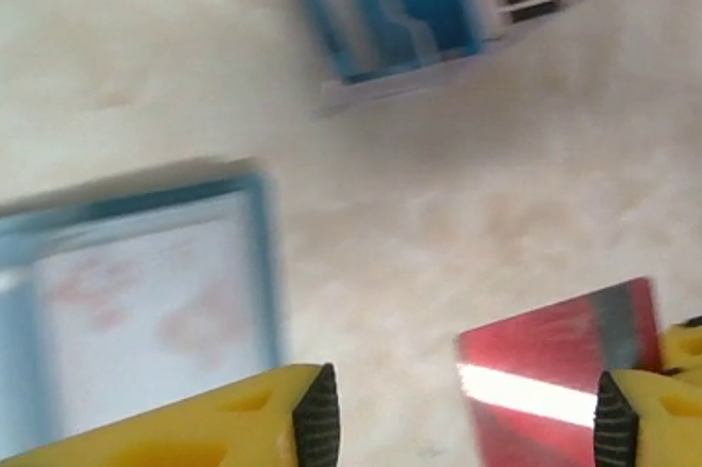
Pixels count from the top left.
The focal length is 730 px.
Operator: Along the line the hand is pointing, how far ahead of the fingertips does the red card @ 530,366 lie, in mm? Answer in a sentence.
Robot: The forward distance from the fingertips along the approach axis to the red card @ 530,366 is 67 millimeters.
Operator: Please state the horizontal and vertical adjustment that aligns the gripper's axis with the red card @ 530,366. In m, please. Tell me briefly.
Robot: Go 0.016 meters right and 0.058 meters down.
